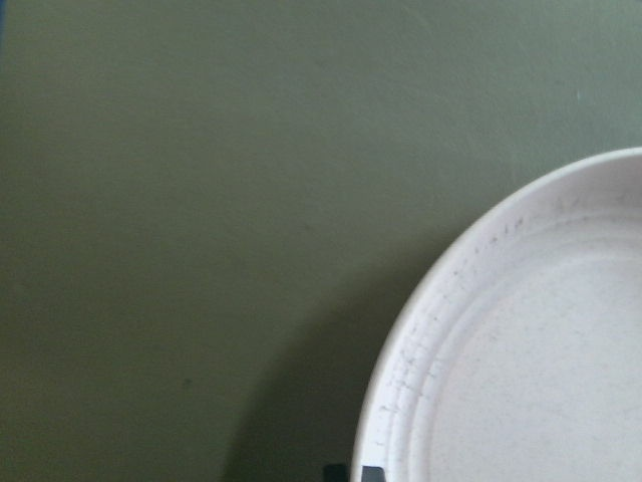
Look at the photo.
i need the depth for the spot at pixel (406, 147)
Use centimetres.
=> 26.5 centimeters
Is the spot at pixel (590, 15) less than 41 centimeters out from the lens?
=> yes
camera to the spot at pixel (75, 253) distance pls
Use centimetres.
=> 23.2 centimeters
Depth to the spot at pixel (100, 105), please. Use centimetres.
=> 22.8 centimeters
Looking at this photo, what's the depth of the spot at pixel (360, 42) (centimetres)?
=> 25.3 centimeters
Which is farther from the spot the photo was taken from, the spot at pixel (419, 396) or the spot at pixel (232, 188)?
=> the spot at pixel (232, 188)
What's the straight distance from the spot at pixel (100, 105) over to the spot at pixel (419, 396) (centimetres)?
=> 20.2 centimeters
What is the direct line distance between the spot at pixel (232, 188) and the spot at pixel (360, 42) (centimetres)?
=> 10.5 centimeters
